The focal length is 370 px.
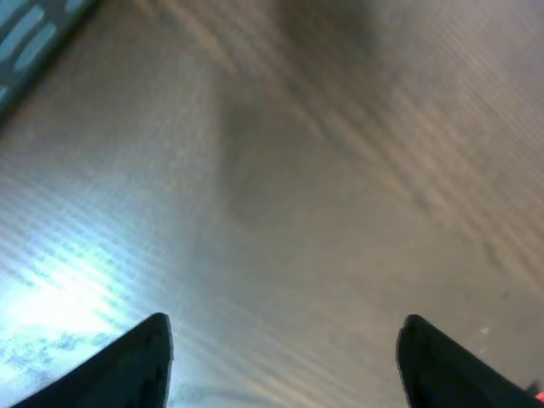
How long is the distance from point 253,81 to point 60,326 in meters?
0.20

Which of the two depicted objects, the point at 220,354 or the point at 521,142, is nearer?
the point at 220,354

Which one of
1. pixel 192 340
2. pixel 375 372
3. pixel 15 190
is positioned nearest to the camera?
pixel 15 190

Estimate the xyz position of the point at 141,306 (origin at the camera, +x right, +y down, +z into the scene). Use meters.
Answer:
(-0.085, 0.067, 0.241)

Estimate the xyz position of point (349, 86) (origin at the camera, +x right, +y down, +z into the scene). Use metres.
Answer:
(0.056, -0.085, 0.264)

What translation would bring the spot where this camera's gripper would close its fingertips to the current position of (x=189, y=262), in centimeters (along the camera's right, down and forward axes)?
(-5.6, 0.5, 15.1)

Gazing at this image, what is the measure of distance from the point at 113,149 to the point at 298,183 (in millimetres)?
122

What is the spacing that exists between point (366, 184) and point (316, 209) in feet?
0.14

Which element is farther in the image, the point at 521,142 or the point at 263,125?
the point at 521,142

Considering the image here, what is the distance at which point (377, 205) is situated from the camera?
0.28 m

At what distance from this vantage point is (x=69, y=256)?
22.9 cm

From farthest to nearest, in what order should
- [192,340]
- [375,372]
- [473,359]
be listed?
[375,372] → [192,340] → [473,359]

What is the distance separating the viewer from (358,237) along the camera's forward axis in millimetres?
275

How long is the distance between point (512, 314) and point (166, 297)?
0.30 meters

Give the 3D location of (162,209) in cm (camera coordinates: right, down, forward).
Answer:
(-7.0, 0.3, 24.0)

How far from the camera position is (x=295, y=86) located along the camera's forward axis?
0.834 feet

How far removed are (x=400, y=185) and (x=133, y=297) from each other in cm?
20.7

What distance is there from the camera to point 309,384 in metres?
0.28

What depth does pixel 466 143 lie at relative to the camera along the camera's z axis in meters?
0.29

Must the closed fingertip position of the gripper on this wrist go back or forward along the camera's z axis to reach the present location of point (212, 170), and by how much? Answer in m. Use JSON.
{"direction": "forward", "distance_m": 0.150}

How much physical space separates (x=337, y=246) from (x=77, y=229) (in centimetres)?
17.4

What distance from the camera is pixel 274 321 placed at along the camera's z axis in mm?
264

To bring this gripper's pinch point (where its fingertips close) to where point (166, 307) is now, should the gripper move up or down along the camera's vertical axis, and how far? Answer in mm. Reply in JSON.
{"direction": "down", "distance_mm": 35}

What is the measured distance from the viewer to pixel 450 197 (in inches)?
11.49

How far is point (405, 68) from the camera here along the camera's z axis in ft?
0.90

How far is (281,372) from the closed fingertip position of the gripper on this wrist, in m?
0.20
